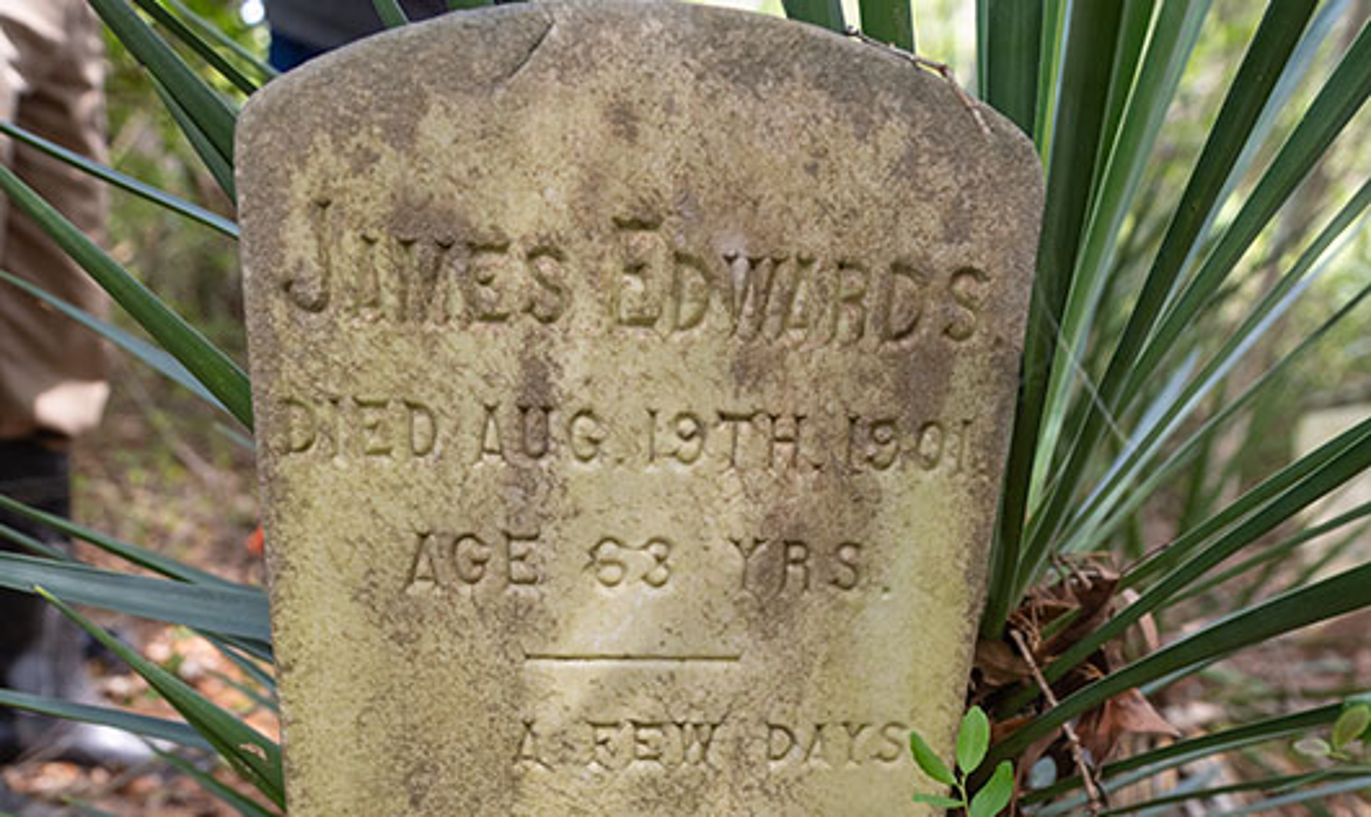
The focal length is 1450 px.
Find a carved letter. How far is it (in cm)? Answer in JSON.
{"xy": [640, 272], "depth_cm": 62.7}
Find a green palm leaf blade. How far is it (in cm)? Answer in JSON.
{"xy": [1191, 753], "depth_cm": 74.0}
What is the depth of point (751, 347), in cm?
63.9
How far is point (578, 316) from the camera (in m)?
0.630
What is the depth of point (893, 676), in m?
0.687
